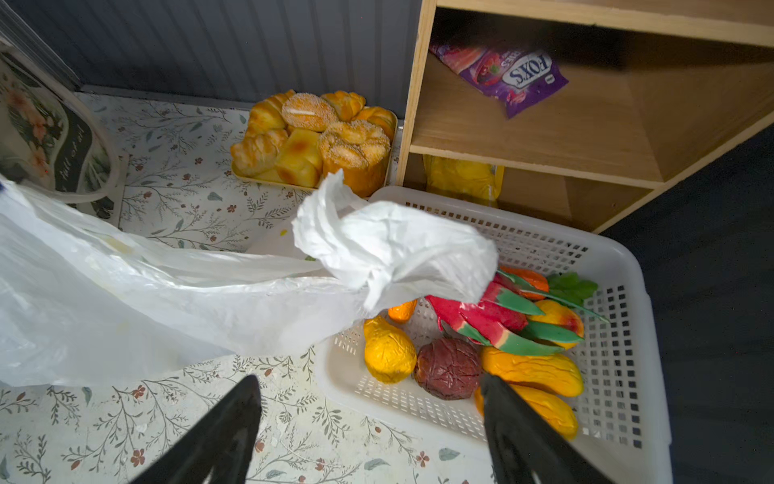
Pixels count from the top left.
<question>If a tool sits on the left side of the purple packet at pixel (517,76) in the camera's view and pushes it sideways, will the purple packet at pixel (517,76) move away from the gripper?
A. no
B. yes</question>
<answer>B. yes</answer>
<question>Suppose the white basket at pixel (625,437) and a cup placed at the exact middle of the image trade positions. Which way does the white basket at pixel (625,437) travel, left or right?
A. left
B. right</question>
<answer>A. left</answer>
